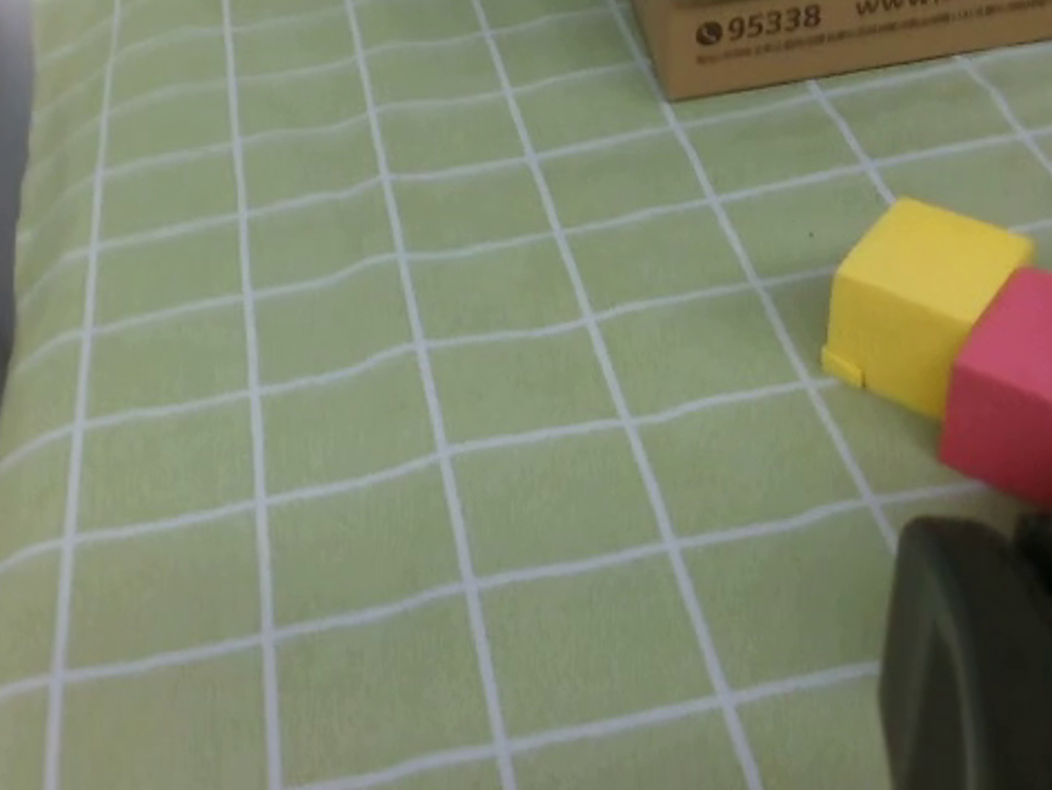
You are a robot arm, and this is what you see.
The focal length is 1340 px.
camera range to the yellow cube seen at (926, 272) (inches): 13
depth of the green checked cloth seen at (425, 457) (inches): 14
